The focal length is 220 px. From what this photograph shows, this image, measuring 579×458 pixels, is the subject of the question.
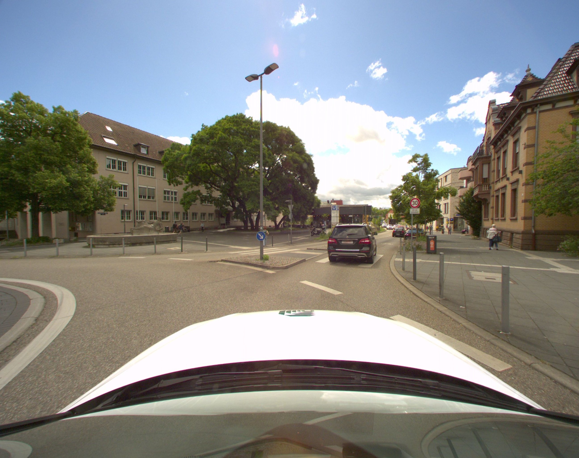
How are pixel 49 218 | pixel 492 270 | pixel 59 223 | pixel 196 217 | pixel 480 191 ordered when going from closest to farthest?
pixel 492 270 < pixel 480 191 < pixel 59 223 < pixel 49 218 < pixel 196 217

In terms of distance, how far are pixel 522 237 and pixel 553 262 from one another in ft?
20.7

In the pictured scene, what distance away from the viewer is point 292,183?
90.9 ft

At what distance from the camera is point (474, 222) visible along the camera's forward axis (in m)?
25.2

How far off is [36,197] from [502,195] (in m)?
40.1

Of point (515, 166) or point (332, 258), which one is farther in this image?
point (515, 166)

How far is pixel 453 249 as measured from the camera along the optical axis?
14.6m

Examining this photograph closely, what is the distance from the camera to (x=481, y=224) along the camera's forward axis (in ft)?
83.3

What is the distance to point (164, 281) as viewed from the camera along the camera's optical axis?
639 cm

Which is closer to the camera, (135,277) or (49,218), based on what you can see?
(135,277)

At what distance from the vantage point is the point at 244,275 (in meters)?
7.05

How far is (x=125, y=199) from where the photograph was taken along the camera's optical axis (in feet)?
101

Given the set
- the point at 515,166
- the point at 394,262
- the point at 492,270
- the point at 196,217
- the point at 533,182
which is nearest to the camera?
the point at 492,270

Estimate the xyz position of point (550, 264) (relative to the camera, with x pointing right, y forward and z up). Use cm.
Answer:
(978, 826, -139)

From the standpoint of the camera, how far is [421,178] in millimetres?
15050

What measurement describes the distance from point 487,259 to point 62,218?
38914 mm

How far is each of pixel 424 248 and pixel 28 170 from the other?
30.6 m

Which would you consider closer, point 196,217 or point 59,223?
point 59,223

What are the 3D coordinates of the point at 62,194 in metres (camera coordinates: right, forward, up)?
(-19.99, 18.77, 2.79)

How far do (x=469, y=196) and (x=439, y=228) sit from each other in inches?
1534

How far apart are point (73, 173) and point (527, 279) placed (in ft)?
95.3

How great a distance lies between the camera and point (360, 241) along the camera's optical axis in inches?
338

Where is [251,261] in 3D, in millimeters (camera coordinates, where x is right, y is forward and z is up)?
(-1815, 9301, -1411)
